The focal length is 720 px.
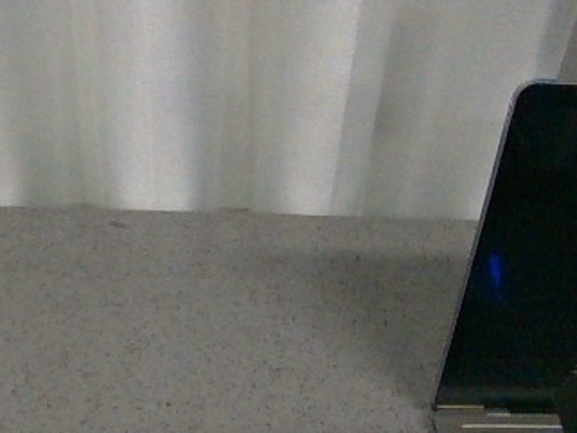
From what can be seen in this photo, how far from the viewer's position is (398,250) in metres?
0.615

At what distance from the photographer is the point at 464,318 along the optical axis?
412 millimetres

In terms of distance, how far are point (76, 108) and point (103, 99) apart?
0.098 ft

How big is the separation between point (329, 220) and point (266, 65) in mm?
150

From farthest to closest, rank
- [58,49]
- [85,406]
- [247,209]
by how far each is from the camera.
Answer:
1. [247,209]
2. [58,49]
3. [85,406]

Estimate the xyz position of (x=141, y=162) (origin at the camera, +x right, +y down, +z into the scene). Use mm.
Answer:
(-126, -46, 604)

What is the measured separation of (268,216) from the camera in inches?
25.48

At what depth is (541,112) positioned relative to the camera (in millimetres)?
354

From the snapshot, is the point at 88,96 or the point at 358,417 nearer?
the point at 358,417

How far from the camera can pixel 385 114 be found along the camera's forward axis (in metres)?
0.629

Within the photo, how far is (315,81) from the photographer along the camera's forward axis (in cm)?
58.0

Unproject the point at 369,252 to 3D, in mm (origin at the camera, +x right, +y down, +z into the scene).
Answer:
(66, 30, 607)

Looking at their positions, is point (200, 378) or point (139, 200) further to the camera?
point (139, 200)

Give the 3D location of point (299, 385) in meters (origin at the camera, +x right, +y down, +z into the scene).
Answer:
(0.006, 0.107, 0.458)

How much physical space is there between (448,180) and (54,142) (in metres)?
0.357

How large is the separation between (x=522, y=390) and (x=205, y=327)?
206 mm

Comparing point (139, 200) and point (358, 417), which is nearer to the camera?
point (358, 417)

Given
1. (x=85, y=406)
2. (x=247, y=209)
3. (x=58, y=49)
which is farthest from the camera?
(x=247, y=209)

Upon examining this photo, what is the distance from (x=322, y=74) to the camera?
0.576 m

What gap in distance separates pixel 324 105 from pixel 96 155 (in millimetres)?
202

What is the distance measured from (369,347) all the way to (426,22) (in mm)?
280

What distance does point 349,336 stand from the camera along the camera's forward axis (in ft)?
1.665

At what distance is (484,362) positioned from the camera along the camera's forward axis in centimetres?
43.1
